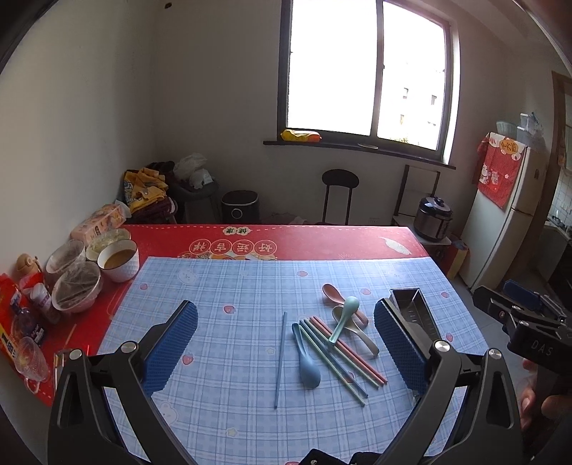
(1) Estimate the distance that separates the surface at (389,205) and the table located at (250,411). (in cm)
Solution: 166.0 centimetres
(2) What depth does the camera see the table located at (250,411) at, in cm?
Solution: 29.5 centimetres
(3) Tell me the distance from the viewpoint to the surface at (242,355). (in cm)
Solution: 39.4 centimetres
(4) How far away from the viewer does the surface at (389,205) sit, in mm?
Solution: 1583 millimetres
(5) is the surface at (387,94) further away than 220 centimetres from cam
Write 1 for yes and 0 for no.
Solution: 0
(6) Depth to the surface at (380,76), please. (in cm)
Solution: 115.6 centimetres
